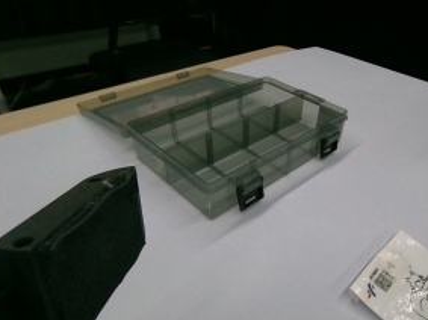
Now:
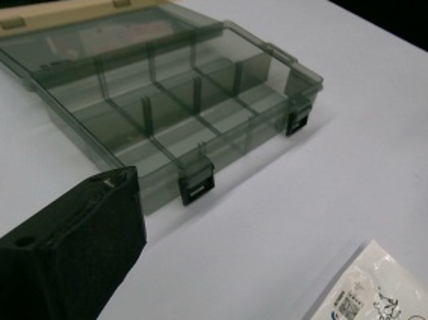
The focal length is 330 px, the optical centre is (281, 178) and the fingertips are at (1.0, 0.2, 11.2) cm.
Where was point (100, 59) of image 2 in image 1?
[173, 111]
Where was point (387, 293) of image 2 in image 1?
[418, 271]
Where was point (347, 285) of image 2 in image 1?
[380, 264]
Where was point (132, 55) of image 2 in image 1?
[195, 106]
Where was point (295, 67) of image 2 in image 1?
[323, 104]
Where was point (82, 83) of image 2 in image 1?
[160, 131]
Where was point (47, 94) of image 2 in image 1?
[141, 136]
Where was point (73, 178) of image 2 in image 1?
[154, 199]
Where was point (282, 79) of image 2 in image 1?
[313, 117]
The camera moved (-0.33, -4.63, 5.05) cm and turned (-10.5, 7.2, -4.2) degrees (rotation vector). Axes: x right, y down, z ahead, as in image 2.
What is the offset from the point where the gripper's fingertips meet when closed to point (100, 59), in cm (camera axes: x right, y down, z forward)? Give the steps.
Same point in image 1: (173, 111)
Lens distortion: small
With the camera's turn undone = (173, 111) rotated by (10.5, -7.2, 4.2) degrees = (125, 29)
Parallax in y = 29 - 59 = -30 px
Pixels from centre = 29 - 178 = -149 px
Depth = (focal length * move down - pixels from centre * move ahead) / parallax = (330 * (-4.63) - (-149) * 5.05) / (-30) = (-1527.9 - (-752.45)) / (-30) = -775.45 / (-30) = 25.8 cm
Right of the camera: about -14.3 cm
Down from the camera: about -9.5 cm
From the fingertips = (right, down, depth) - fingertips = (-14.3, -9.5, 25.8) - (1.0, 0.2, 11.2) = (-15.3, -9.7, 14.6) cm
Would closing now pinch that exact spot? no
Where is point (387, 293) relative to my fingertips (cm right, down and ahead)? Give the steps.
Same point in image 1: (418, 271)
Lens distortion: small
With the camera's turn undone = (418, 271) rotated by (10.5, -7.2, 4.2) degrees = (363, 213)
Parallax in y = 213 - 293 = -80 px
Pixels from centre = 213 - 178 = 35 px
Depth = (focal length * move down - pixels from centre * move ahead) / parallax = (330 * (-4.63) - 35 * 5.05) / (-80) = (-1527.9 - 176.75) / (-80) = -1704.65 / (-80) = 21.3 cm
Right of the camera: about 7.0 cm
Down from the camera: about 7.6 cm
From the fingertips = (right, down, depth) - fingertips = (7.0, 7.6, 21.3) - (1.0, 0.2, 11.2) = (6.0, 7.4, 10.1) cm
Would closing now pinch that exact spot? no
